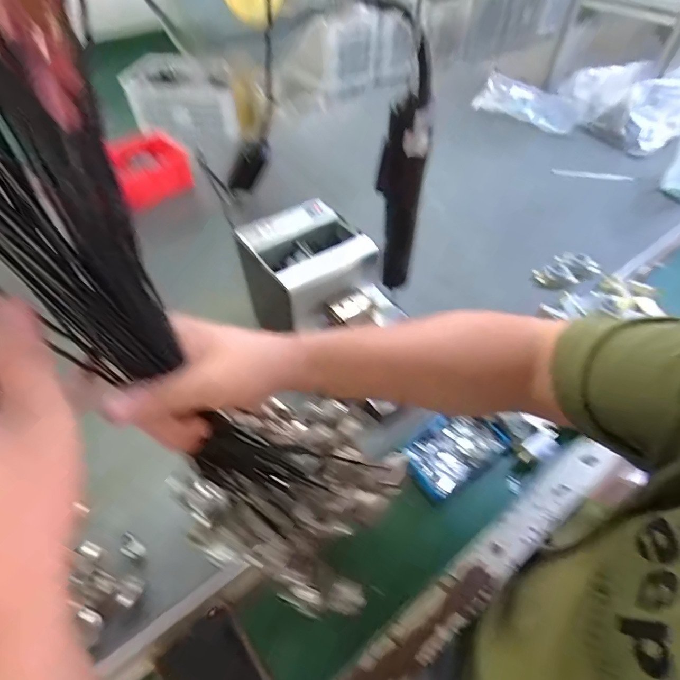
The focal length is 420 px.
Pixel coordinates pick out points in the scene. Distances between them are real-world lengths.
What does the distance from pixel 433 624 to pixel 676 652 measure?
0.763ft

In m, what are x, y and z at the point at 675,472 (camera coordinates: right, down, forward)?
(0.197, 0.078, 0.244)

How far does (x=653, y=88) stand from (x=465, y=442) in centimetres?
96.2

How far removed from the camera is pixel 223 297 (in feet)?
2.883

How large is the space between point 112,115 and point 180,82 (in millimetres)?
355

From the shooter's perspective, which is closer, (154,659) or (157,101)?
(154,659)

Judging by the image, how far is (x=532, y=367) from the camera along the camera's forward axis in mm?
318

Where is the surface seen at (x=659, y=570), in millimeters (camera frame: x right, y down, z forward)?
(179, 129, 232)

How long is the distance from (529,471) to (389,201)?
343mm

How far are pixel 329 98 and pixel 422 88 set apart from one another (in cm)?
196.3

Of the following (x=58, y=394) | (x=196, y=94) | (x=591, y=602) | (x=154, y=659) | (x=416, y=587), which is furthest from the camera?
(x=196, y=94)

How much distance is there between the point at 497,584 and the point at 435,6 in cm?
221.4

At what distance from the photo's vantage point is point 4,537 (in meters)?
0.156

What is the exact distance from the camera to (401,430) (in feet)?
1.617

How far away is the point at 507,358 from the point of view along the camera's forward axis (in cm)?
31.9

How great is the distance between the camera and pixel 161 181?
777 millimetres

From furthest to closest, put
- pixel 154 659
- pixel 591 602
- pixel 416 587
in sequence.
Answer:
1. pixel 416 587
2. pixel 154 659
3. pixel 591 602

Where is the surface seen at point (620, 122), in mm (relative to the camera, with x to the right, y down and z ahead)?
(590, -458, 874)

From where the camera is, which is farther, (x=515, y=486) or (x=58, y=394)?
(x=515, y=486)

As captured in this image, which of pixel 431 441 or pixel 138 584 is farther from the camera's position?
pixel 431 441

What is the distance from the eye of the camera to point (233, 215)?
74.4cm

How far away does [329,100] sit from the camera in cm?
204.1

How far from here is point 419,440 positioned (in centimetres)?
49.2
